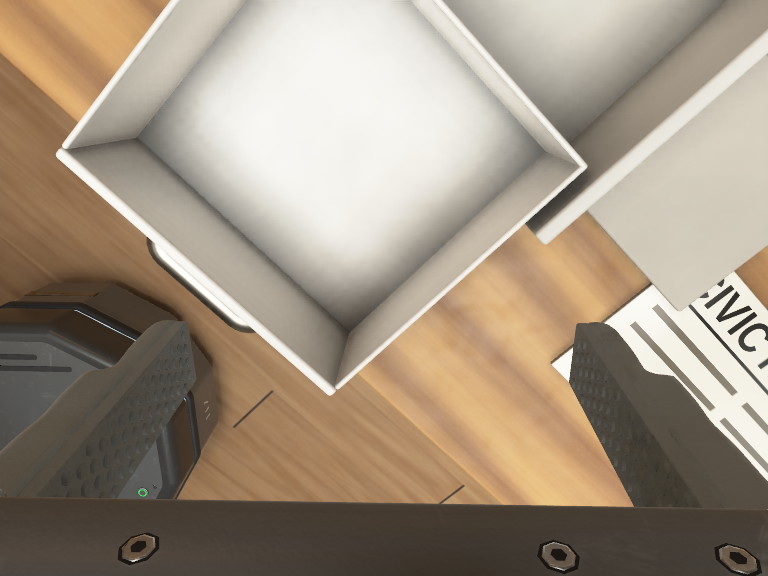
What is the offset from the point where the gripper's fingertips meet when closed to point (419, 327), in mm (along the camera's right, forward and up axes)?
(24, 201, -7)

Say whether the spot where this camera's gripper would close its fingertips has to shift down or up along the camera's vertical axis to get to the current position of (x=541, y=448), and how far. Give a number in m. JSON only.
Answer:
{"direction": "down", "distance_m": 0.094}

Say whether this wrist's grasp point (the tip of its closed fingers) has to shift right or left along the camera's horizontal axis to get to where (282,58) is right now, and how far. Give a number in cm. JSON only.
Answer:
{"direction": "left", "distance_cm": 5.4}

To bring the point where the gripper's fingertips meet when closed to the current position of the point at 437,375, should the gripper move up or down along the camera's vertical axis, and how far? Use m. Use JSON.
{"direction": "down", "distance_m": 0.041}

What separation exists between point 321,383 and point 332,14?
0.632 feet

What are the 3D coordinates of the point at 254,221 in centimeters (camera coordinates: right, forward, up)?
(-7.7, 33.0, 4.0)

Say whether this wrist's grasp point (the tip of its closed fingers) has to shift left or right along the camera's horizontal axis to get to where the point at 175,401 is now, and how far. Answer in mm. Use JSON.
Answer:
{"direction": "left", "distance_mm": 56}

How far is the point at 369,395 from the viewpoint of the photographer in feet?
4.064

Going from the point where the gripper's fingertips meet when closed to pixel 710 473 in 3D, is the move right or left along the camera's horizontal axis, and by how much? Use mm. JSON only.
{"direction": "right", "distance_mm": 58}

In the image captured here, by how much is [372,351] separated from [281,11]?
0.184 m

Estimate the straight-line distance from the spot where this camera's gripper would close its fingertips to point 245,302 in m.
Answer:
0.135

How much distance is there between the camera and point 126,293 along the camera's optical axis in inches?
44.75

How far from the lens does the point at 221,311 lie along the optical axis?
0.310 m

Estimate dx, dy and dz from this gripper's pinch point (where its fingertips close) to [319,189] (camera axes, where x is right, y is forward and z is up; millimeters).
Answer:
(-36, 158, 76)

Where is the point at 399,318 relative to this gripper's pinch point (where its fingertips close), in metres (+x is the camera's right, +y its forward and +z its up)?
(0.009, 0.123, 0.003)

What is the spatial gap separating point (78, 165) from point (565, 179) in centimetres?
22.1

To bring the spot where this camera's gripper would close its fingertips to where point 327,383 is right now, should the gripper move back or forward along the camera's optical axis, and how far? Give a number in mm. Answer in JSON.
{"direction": "forward", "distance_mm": 123}

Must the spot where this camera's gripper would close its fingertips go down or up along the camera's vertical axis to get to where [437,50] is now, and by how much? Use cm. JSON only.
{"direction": "up", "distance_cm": 14.4}

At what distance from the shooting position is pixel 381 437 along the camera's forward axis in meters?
1.274

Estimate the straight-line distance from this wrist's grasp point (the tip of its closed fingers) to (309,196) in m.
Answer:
0.181
